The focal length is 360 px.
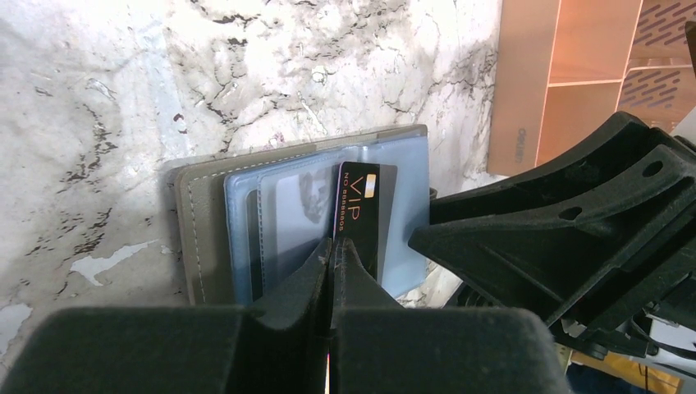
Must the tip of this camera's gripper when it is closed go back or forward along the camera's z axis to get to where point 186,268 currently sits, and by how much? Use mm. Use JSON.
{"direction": "back", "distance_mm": 39}

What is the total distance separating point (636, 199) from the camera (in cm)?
13.7

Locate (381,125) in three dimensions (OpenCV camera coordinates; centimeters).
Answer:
(1.5, -4.0, 18.5)

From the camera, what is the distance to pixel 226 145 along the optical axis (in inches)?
4.58

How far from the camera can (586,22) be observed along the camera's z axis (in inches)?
11.81

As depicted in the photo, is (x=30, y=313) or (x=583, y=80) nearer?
(x=30, y=313)

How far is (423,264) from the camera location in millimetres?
223

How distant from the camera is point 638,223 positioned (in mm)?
143

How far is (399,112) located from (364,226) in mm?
69

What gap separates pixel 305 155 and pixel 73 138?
75 mm

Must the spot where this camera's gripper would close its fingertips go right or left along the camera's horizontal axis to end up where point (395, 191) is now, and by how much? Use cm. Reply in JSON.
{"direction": "right", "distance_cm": 3.0}

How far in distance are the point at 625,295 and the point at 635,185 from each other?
52 millimetres

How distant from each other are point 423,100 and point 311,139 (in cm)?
9.8

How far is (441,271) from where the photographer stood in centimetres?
30.2

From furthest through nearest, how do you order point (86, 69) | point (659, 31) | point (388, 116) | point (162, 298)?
point (659, 31), point (388, 116), point (162, 298), point (86, 69)

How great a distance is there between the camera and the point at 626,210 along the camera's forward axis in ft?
0.486

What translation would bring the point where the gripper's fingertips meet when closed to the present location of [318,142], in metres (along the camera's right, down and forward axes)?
(-0.007, -0.043, 0.000)

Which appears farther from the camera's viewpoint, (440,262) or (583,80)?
(583,80)

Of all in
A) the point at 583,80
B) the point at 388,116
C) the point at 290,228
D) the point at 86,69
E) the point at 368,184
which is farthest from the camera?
the point at 583,80

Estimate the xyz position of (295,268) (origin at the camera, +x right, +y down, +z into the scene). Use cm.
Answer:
(-2.2, 2.7, 14.1)

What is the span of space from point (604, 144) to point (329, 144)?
0.140 metres

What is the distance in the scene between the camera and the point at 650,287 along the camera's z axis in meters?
0.151

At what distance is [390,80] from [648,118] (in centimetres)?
49.4

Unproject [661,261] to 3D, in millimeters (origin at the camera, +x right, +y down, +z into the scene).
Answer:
(128, 25, 146)

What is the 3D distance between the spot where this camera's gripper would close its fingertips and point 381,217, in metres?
0.038

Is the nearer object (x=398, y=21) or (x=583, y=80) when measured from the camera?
(x=398, y=21)

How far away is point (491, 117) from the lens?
1.051 feet
